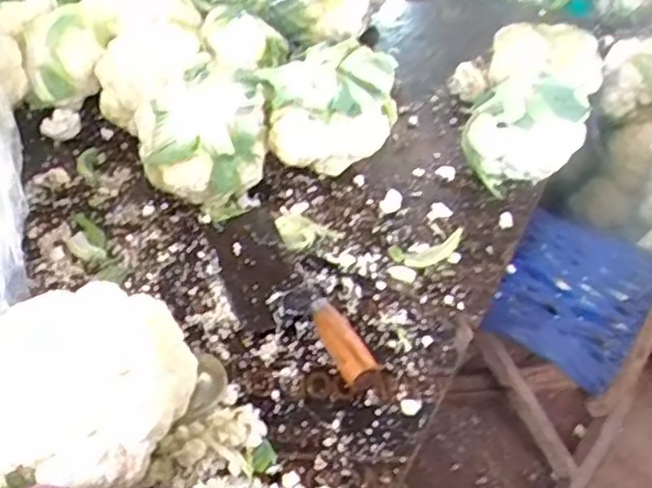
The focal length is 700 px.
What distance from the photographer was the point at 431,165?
1.02 m

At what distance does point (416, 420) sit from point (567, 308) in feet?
1.29

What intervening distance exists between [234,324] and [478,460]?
0.57 meters

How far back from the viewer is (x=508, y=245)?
2.878 feet

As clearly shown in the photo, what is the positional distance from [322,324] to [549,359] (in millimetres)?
346

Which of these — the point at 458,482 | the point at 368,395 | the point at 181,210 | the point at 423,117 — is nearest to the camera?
the point at 368,395

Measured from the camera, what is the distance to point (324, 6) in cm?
121.6

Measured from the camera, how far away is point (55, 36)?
0.95m

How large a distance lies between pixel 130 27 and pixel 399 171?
44.0 cm

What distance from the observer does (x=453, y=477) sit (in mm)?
1058

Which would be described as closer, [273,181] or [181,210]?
[181,210]

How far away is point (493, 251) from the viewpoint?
85.7 centimetres

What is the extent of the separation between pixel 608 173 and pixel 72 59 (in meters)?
1.06

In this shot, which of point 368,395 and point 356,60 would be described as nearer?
point 368,395

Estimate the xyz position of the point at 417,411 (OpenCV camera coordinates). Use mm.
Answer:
(83, 151, 630)

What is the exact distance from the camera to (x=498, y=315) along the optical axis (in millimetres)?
934

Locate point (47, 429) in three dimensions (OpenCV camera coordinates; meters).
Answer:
(-0.195, 0.130, 0.488)

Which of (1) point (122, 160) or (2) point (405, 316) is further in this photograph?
(1) point (122, 160)

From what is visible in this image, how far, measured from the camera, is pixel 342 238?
84.2cm

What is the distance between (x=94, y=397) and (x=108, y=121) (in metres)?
0.59

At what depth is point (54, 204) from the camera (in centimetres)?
84.1

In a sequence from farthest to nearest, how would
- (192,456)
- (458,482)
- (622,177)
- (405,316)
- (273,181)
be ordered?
(622,177) → (458,482) → (273,181) → (405,316) → (192,456)

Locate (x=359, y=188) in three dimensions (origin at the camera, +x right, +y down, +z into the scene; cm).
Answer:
(4.5, -7.5, 94.6)
